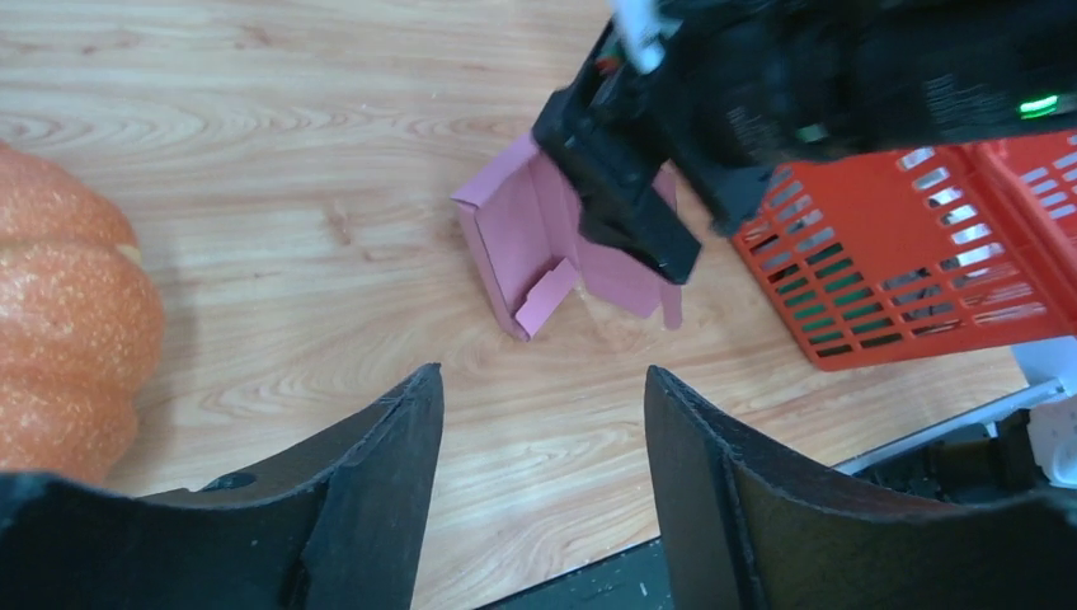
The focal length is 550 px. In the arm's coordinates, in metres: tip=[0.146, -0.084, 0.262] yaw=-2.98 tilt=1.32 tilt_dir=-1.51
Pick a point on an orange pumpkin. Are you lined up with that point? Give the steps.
Orange pumpkin: at (80, 299)
Spot straight below the gripper: (408, 477)
Gap right in the image ≈ -0.163 m
Gap up in the image ≈ 0.052 m
Image right, in the arm's axes = (cos(yaw), sin(yaw)) = (cos(-2.98), sin(-2.98)) = (-0.987, -0.161)
Image up, in the arm's axes = (-sin(yaw), cos(yaw)) = (0.161, -0.987)
Move = gap right · image right + gap up · image up = -0.163 · (-0.987, -0.161) + 0.052 · (0.161, -0.987) = (0.169, -0.025) m
New position = tip + move = (0.146, -0.084) + (0.169, -0.025) = (0.315, -0.109) m
Length of the move = √(0.169² + (-0.025)²) = 0.171 m
Lined up (within 0.02 m)? 0.171 ≥ 0.02, so no
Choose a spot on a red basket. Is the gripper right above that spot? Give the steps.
Red basket: at (907, 250)
Spot straight below the gripper: (408, 477)
Gap right in the image ≈ 0.338 m
Gap up in the image ≈ 0.167 m
Image right, in the arm's axes = (cos(yaw), sin(yaw)) = (cos(-2.98), sin(-2.98)) = (-0.987, -0.161)
Image up, in the arm's axes = (-sin(yaw), cos(yaw)) = (0.161, -0.987)
Move = gap right · image right + gap up · image up = 0.338 · (-0.987, -0.161) + 0.167 · (0.161, -0.987) = (-0.307, -0.219) m
New position = tip + move = (0.146, -0.084) + (-0.307, -0.219) = (-0.161, -0.303) m
Length of the move = √((-0.307)² + (-0.219)²) = 0.377 m
Lined up (within 0.02 m)? 0.377 ≥ 0.02, so no
